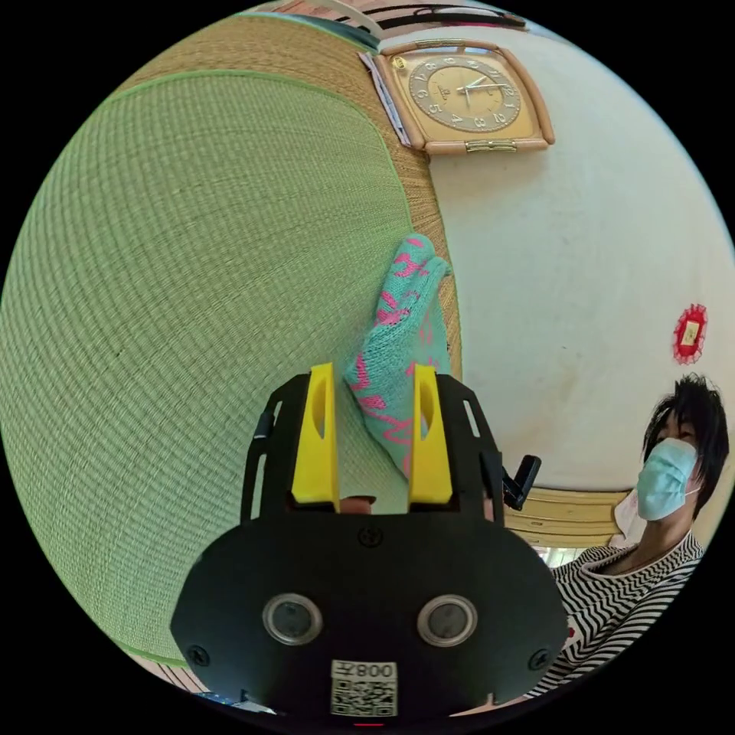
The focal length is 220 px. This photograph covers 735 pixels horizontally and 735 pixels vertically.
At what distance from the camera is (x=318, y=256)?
161mm

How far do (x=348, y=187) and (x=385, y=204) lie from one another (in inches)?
3.08

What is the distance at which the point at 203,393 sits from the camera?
0.100 metres

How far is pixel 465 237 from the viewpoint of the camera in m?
0.447

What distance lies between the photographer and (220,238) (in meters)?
0.094

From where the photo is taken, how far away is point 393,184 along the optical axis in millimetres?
241

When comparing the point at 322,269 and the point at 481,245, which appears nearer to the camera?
the point at 322,269

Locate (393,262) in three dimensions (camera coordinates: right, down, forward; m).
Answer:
(0.029, -0.140, 0.247)

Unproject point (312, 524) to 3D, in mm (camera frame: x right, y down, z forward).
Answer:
(-16, 40, 49)

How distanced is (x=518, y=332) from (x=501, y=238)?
287mm

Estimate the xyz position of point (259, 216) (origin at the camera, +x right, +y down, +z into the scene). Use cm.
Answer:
(-7.5, -10.8, 11.1)

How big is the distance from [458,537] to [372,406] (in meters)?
0.160

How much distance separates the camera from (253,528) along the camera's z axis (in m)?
0.046

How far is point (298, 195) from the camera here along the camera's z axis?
5.14 inches

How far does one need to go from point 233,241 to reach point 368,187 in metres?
0.191

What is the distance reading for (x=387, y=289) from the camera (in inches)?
8.77

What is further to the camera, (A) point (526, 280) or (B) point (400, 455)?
(A) point (526, 280)

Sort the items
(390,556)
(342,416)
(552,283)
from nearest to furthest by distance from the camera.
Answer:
1. (390,556)
2. (342,416)
3. (552,283)

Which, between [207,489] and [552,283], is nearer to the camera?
[207,489]

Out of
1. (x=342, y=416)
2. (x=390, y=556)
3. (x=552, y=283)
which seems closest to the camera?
(x=390, y=556)

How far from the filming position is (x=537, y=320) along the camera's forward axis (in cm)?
50.1

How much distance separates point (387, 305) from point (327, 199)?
0.121 m

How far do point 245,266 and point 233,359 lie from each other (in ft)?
0.192
